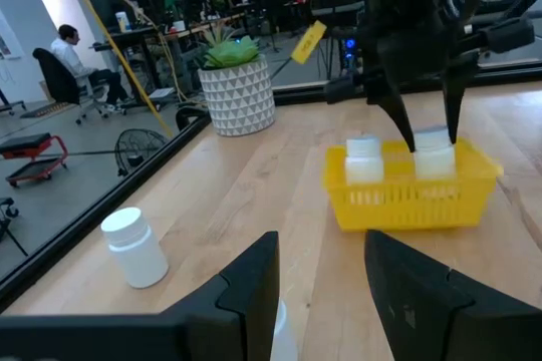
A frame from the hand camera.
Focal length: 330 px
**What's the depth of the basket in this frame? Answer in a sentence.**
The distance from the camera to the basket comes out to 28.8 cm.

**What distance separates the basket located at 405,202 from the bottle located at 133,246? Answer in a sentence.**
The direct distance between the basket located at 405,202 and the bottle located at 133,246 works out to 24.7 cm.

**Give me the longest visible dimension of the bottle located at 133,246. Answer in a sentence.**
The physical length of the bottle located at 133,246 comes to roughly 7.7 cm.

